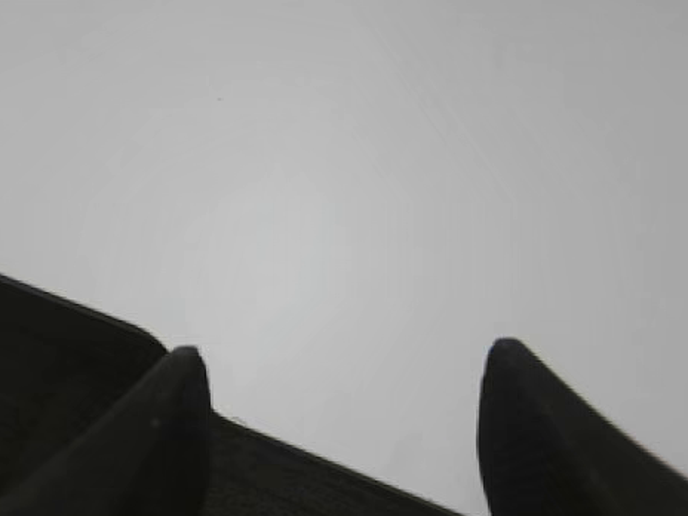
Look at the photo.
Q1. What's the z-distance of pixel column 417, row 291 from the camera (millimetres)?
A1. 337 millimetres from the camera.

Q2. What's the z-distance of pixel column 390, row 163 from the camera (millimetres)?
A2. 366 millimetres from the camera.

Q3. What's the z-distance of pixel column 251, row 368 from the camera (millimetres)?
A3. 324 millimetres from the camera.

